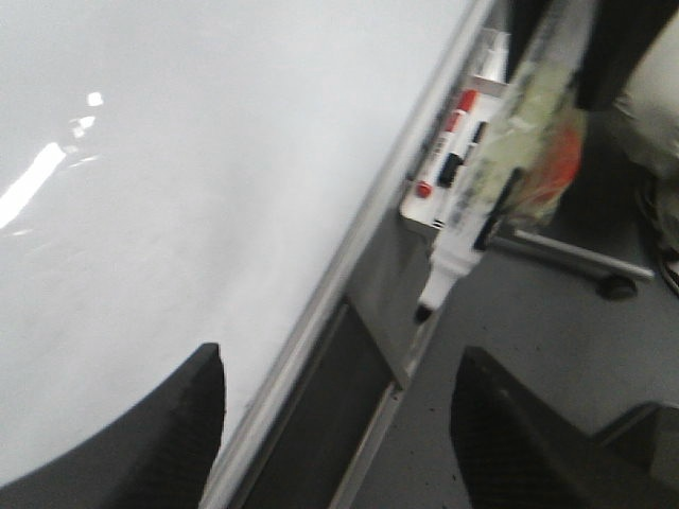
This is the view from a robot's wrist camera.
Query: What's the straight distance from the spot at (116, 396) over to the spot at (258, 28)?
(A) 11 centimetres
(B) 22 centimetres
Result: B
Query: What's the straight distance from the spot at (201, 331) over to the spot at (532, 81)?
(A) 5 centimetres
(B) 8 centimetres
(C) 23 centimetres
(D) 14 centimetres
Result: C
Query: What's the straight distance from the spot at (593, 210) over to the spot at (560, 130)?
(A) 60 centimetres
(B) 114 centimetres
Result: B
